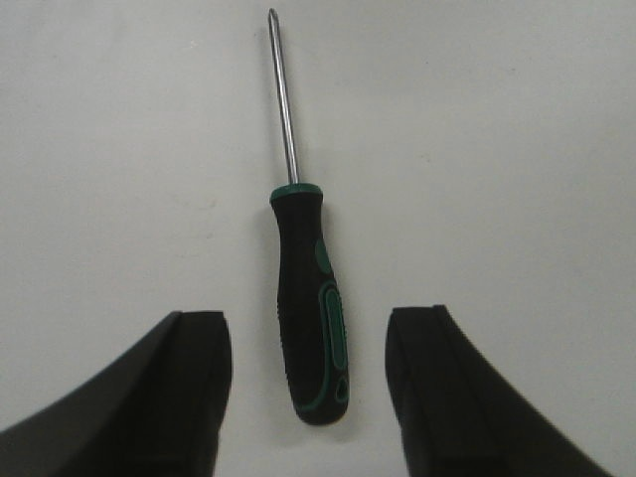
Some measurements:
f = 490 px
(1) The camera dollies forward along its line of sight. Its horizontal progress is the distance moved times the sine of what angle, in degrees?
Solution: 7
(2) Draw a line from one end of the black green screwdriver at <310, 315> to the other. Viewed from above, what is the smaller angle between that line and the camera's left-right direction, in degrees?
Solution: 83
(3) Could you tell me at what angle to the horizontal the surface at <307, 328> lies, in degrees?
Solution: 9
